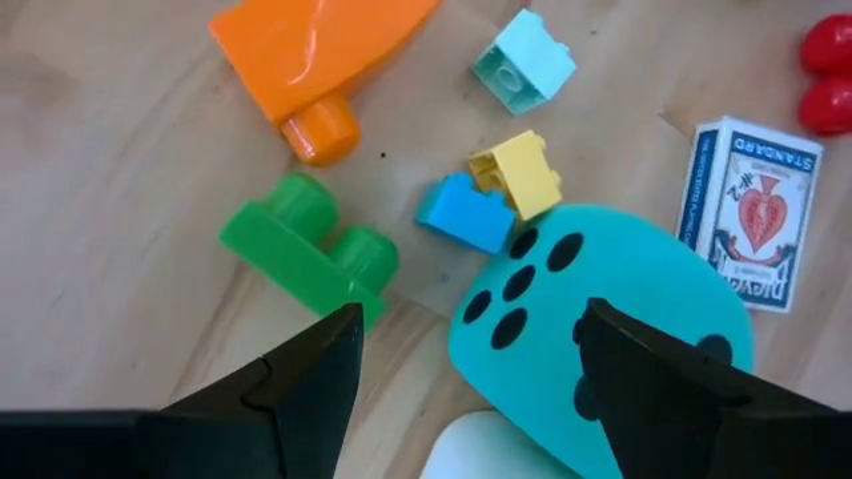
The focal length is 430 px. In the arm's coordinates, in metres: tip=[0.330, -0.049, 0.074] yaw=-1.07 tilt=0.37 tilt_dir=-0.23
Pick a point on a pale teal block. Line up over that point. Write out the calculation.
Pale teal block: pixel (525, 60)
Spot straight below the gripper: (404, 270)
Error right in the image ≈ 0.043 m
Error up in the image ≈ 0.086 m
Image right, in the arm's axes = (cos(yaw), sin(yaw)) = (cos(-1.07), sin(-1.07)) = (0.480, -0.877)
Image up, in the arm's axes = (-sin(yaw), cos(yaw)) = (0.877, 0.480)
Move = error right × image right + error up × image up = 0.043 × (0.480, -0.877) + 0.086 × (0.877, 0.480) = (0.096, 0.004) m
New position = tip + move = (0.330, -0.049) + (0.096, 0.004) = (0.426, -0.045) m
Length of the move = √(0.096² + 0.004²) = 0.096 m
Already lined up (within 0.02 m)? 0.096 ≥ 0.02, so no
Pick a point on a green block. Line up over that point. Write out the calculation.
Green block: pixel (309, 249)
Spot straight below the gripper: (404, 270)
Error right in the image ≈ -0.040 m
Error up in the image ≈ 0.014 m
Image right, in the arm's axes = (cos(yaw), sin(yaw)) = (cos(-1.07), sin(-1.07)) = (0.480, -0.877)
Image up, in the arm's axes = (-sin(yaw), cos(yaw)) = (0.877, 0.480)
Move = error right × image right + error up × image up = -0.040 × (0.480, -0.877) + 0.014 × (0.877, 0.480) = (-0.007, 0.042) m
New position = tip + move = (0.330, -0.049) + (-0.007, 0.042) = (0.323, -0.007) m
Length of the move = √((-0.007)² + 0.042²) = 0.043 m
Already lined up (within 0.02 m)? 0.043 ≥ 0.02, so no
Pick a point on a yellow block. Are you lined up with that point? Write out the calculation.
Yellow block: pixel (517, 169)
Spot straight below the gripper: (404, 270)
Error right in the image ≈ 0.040 m
Error up in the image ≈ 0.043 m
Image right, in the arm's axes = (cos(yaw), sin(yaw)) = (cos(-1.07), sin(-1.07)) = (0.480, -0.877)
Image up, in the arm's axes = (-sin(yaw), cos(yaw)) = (0.877, 0.480)
Move = error right × image right + error up × image up = 0.040 × (0.480, -0.877) + 0.043 × (0.877, 0.480) = (0.057, -0.014) m
New position = tip + move = (0.330, -0.049) + (0.057, -0.014) = (0.387, -0.063) m
Length of the move = √(0.057² + (-0.014)²) = 0.059 m
Lined up (within 0.02 m)? 0.059 ≥ 0.02, so no
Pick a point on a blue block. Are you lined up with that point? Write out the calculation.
Blue block: pixel (465, 212)
Spot straight below the gripper: (404, 270)
Error right in the image ≈ 0.018 m
Error up in the image ≈ 0.027 m
Image right, in the arm's axes = (cos(yaw), sin(yaw)) = (cos(-1.07), sin(-1.07)) = (0.480, -0.877)
Image up, in the arm's axes = (-sin(yaw), cos(yaw)) = (0.877, 0.480)
Move = error right × image right + error up × image up = 0.018 × (0.480, -0.877) + 0.027 × (0.877, 0.480) = (0.032, -0.003) m
New position = tip + move = (0.330, -0.049) + (0.032, -0.003) = (0.362, -0.052) m
Length of the move = √(0.032² + (-0.003)²) = 0.032 m
Lined up (within 0.02 m)? 0.032 ≥ 0.02, so no
